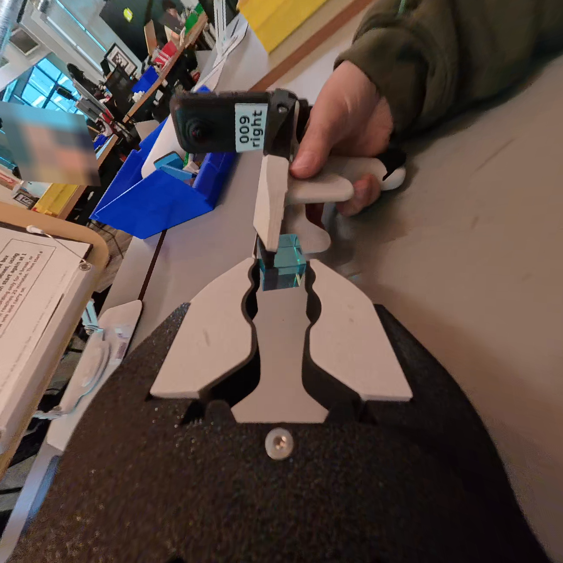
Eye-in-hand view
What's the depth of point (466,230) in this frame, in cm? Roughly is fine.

17 cm

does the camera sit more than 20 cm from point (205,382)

No

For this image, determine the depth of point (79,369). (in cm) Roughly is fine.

42 cm

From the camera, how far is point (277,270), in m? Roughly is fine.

0.13 m

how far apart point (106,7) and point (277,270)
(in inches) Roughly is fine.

286 in

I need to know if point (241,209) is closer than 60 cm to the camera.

Yes

